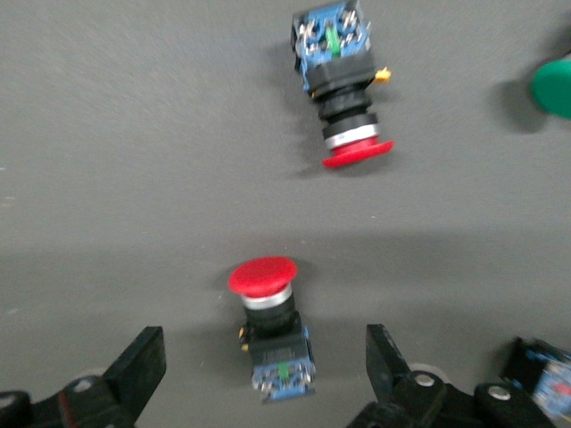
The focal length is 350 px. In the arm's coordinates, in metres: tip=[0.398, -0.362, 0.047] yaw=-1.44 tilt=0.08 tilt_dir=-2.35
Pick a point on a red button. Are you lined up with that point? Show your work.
Red button: pixel (268, 313)
Spot straight below the gripper: (267, 323)
Gap right in the picture ≈ 0.002 m
Gap up in the picture ≈ 0.006 m
Picture right, in the arm's axes = (cos(yaw), sin(yaw)) = (cos(-1.44), sin(-1.44)) = (0.130, -0.991)
Picture up, in the arm's axes = (-sin(yaw), cos(yaw)) = (0.991, 0.130)
Move = gap right × picture right + gap up × picture up = 0.002 × (0.130, -0.991) + 0.006 × (0.991, 0.130) = (0.006, -0.001) m
Goal = tip + move = (0.398, -0.362) + (0.006, -0.001) = (0.404, -0.363) m
Length of the move = √(0.006² + (-0.001)²) = 0.006 m
Lined up (within 0.02 m)? 0.006 < 0.02, so yes
